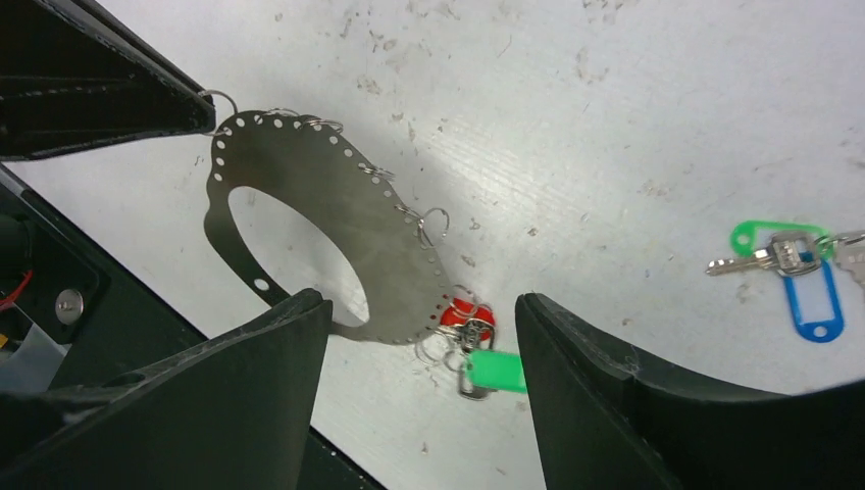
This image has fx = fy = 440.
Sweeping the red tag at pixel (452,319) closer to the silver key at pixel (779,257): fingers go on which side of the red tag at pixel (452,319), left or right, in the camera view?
left

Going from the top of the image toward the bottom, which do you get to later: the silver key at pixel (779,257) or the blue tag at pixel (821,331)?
the blue tag

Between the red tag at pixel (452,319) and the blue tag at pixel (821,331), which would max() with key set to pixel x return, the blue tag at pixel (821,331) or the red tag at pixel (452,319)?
the blue tag

